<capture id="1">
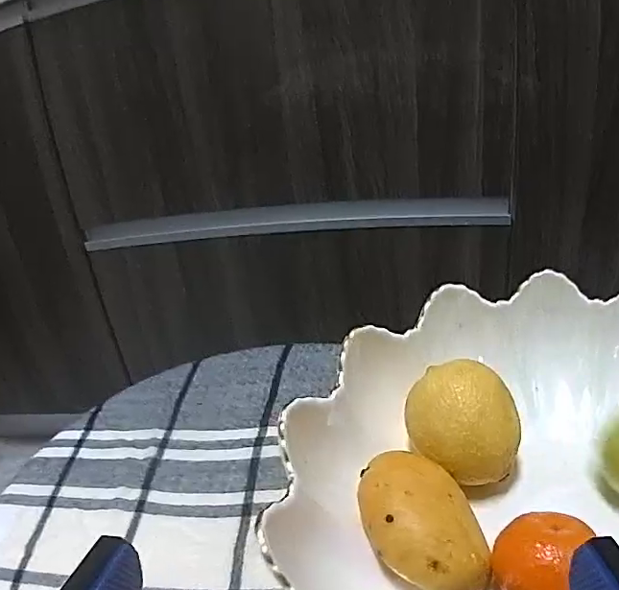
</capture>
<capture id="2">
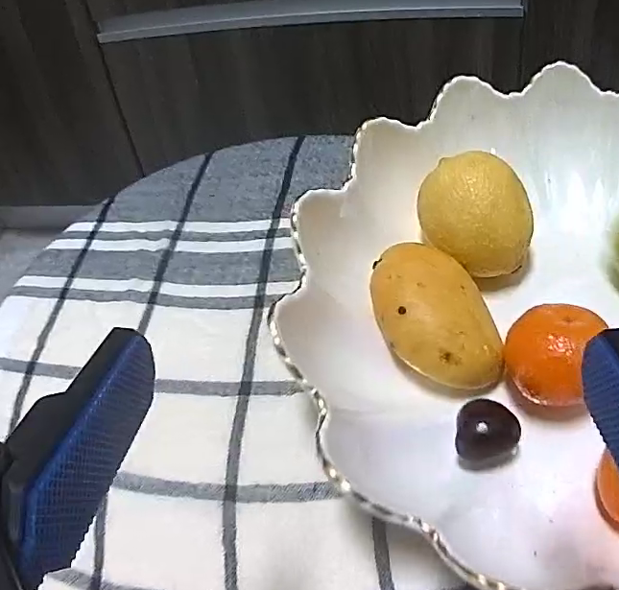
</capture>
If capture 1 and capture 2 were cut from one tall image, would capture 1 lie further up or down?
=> up
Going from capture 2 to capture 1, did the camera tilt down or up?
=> up
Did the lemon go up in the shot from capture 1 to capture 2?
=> yes
